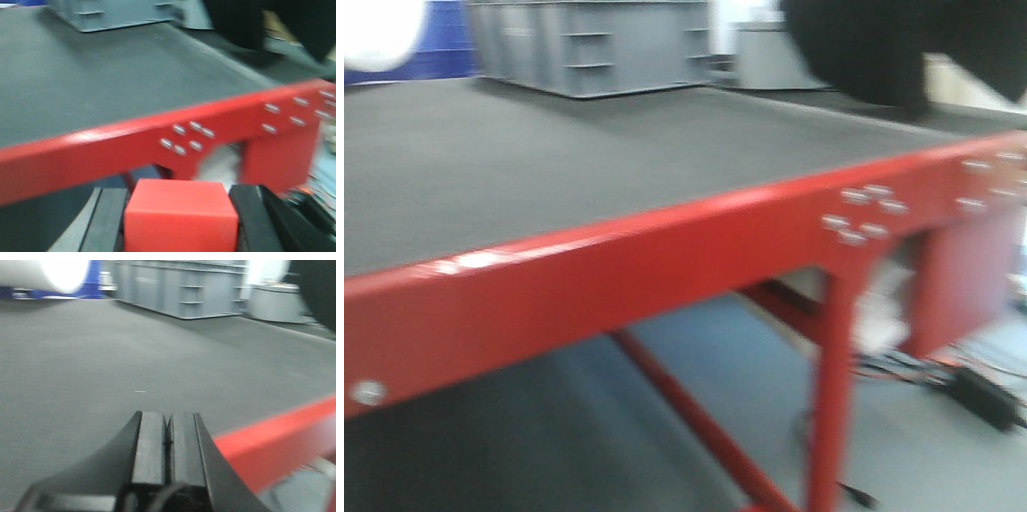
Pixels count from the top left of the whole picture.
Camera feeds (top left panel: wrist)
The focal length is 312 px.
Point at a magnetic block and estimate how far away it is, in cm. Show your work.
Position in the image: (181, 234)
Edges: (124, 231), (237, 231)
Size in pixels = 237 − 124 = 113 px
Physical size ≈ 3.3 cm
Depth = focal length × physical size ÷ size in pixels = 312 × 3.3 ÷ 113 = 9.1 cm
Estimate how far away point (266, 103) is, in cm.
69.8
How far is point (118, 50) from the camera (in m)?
1.08
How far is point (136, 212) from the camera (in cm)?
9.0
